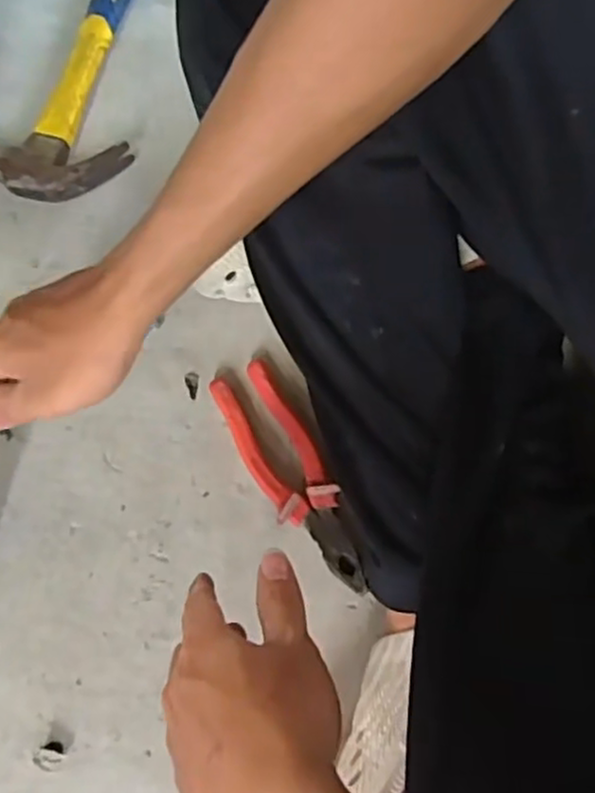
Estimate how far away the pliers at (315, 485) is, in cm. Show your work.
Edge pixels: (234, 376), (357, 593)
Actual span across the view ≈ 18.4 cm
Span in the image = √((357 - 234)² + (593 - 376)²) = 249 px
Focal length ≈ 710 px
Distance from the camera = focal length × actual span / span in the image = 710 × 18.4 / 249 = 52.5 cm
